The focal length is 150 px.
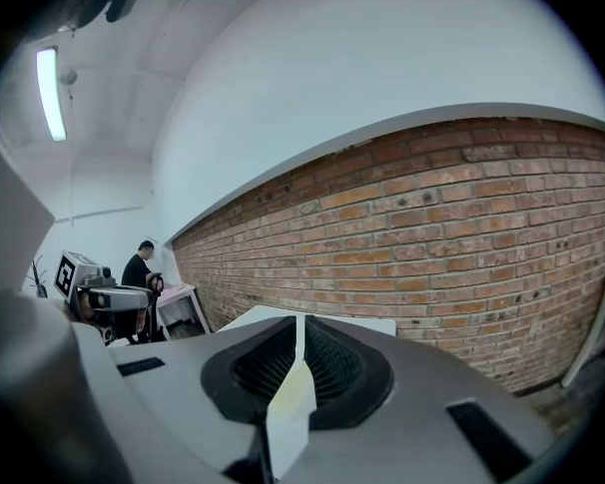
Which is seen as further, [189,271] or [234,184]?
[189,271]

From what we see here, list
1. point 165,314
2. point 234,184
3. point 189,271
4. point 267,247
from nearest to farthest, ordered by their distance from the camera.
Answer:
point 234,184, point 267,247, point 189,271, point 165,314

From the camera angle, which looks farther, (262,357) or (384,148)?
(384,148)

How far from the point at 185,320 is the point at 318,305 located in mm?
2770

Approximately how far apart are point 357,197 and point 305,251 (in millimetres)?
330

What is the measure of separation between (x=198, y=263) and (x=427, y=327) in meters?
1.95

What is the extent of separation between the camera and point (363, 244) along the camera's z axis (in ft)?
1.83

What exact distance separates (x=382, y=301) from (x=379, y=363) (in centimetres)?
61.4

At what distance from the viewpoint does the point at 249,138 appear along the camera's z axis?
0.57 metres

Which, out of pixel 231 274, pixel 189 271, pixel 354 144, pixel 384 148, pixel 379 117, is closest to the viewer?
pixel 379 117

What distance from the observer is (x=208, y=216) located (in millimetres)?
1139

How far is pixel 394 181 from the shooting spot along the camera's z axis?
459mm

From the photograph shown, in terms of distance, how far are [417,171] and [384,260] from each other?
0.34 meters

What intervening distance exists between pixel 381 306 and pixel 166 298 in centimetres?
211.3

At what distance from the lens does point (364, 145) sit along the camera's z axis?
480 millimetres

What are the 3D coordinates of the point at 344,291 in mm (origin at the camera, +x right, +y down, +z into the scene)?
(186, 218, 632)

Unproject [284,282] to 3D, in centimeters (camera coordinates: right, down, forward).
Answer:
(-10.1, 22.5, 81.0)

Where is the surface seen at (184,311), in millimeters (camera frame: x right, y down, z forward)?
(-2065, 1223, 2096)

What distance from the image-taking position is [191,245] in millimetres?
1495

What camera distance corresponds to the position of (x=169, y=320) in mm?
1898

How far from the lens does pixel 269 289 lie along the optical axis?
887 mm

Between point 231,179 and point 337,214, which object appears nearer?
point 337,214

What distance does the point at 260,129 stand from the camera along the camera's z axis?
530 mm
